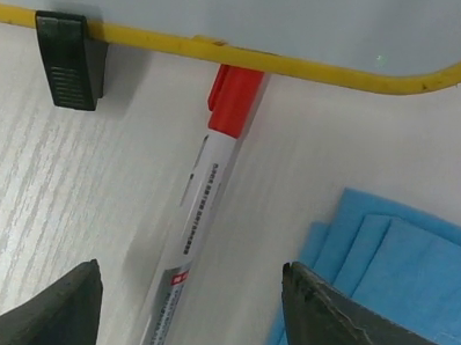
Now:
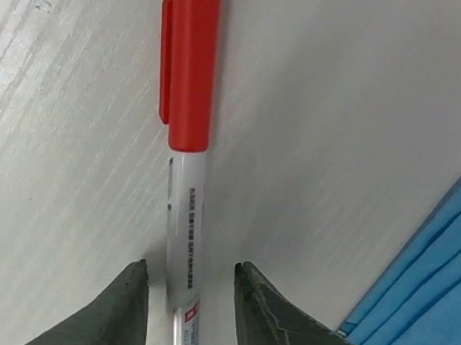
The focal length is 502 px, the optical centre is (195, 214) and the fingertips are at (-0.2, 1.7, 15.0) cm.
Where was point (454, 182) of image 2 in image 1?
[302, 243]
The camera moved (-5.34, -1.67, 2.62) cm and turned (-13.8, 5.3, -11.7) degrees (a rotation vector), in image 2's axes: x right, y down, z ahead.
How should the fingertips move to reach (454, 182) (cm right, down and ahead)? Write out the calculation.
Match in image 1: (302, 243)
Lens distortion: small
Corrected for the turn = (302, 243) rotated by (13.8, -5.3, 11.7) degrees = (260, 139)
Disparity in x = 260 - 454 = -194 px
Pixels from centre = 260 - 195 = 65 px
Depth = (focal length * move right - pixels from centre * move ahead) / disparity = (502 * (-5.34) - 65 * 2.62) / (-194) = (-2680.68 - 170.3) / (-194) = -2850.98 / (-194) = 14.7 cm
Right of the camera = (x - centre x) * depth / focal length = (454 - 195) * 14.7 / 502 = 7.6 cm
Down from the camera = (y - centre y) * depth / focal length = (182 - 214) * 14.7 / 502 = -0.9 cm
From the fingertips = (right, down, depth) - fingertips = (7.6, -0.9, 14.7) - (-0.2, 1.7, 15.0) = (7.8, -2.6, -0.3) cm
Between the fingers? no
